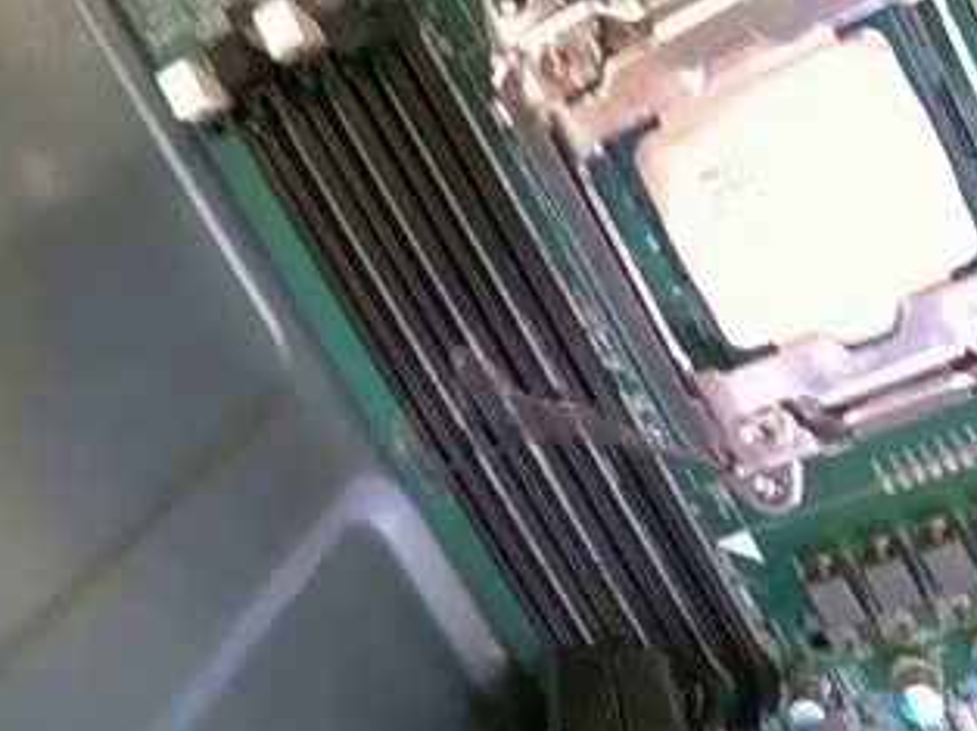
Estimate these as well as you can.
the cpu observed depth (inches) = 7.3
the cpu breadth (inches) = 1.7
